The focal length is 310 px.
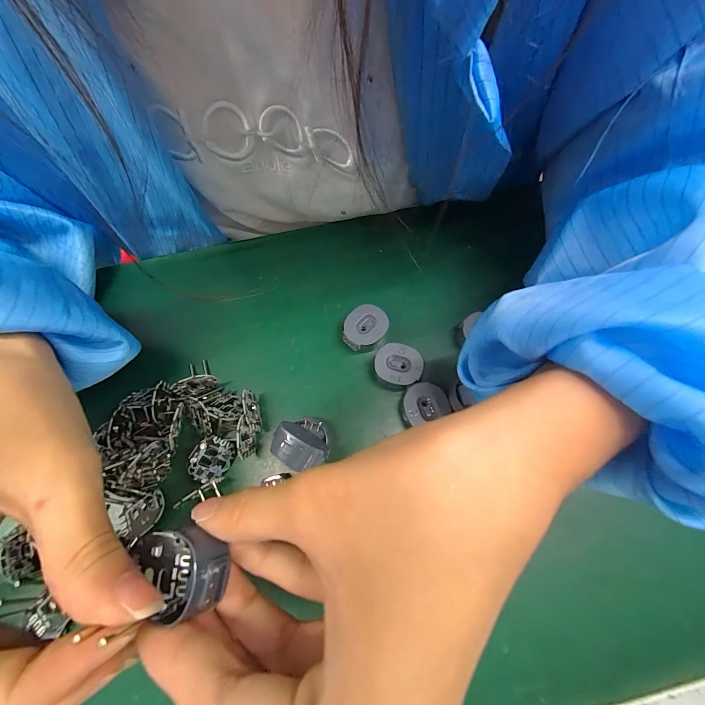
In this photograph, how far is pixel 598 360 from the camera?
0.267 feet

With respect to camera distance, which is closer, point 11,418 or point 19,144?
point 11,418

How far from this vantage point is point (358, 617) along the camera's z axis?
0.227ft

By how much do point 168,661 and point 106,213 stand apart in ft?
0.756

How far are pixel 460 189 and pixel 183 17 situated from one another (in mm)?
155

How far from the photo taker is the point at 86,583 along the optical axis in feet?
0.282

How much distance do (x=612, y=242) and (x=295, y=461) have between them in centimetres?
16.4

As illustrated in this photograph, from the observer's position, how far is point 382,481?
0.078m

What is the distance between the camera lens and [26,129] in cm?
16.0

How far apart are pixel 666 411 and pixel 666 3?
12.7cm

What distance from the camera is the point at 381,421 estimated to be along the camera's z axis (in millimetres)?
181

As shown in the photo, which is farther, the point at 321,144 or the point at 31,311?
the point at 321,144

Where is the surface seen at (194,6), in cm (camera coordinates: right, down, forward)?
(-6.1, -13.4, 11.9)

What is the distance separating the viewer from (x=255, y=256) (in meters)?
0.230

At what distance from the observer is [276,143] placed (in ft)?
0.581

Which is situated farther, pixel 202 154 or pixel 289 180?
pixel 289 180

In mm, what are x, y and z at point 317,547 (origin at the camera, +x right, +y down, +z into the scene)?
(-9, 51, 81)

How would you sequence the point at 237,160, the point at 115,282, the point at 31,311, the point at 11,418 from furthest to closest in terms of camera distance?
the point at 115,282, the point at 237,160, the point at 31,311, the point at 11,418

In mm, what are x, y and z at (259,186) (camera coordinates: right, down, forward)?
(-61, -109, 203)

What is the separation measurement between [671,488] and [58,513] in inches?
7.29

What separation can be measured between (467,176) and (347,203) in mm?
76

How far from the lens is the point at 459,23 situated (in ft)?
0.304

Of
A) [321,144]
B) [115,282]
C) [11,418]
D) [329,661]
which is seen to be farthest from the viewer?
[115,282]
